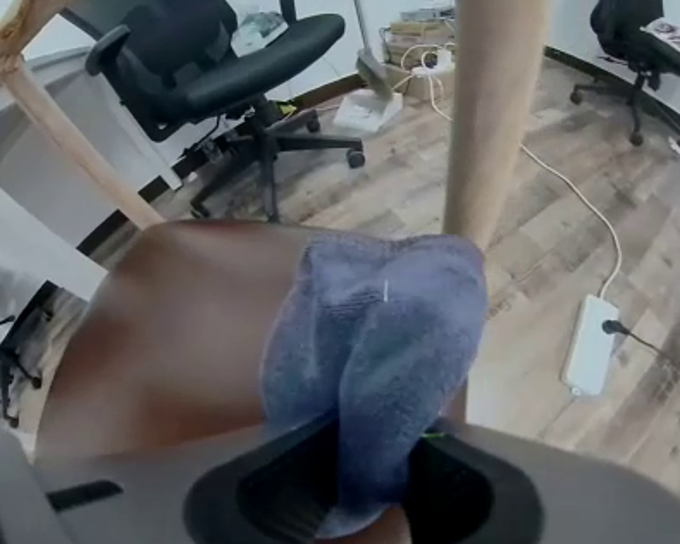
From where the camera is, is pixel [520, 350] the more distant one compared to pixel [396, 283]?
yes

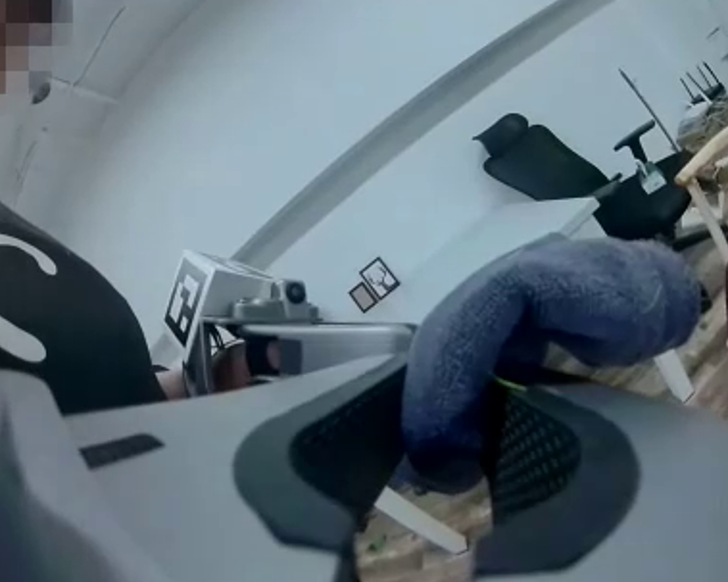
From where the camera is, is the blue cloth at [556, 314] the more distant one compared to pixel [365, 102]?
no

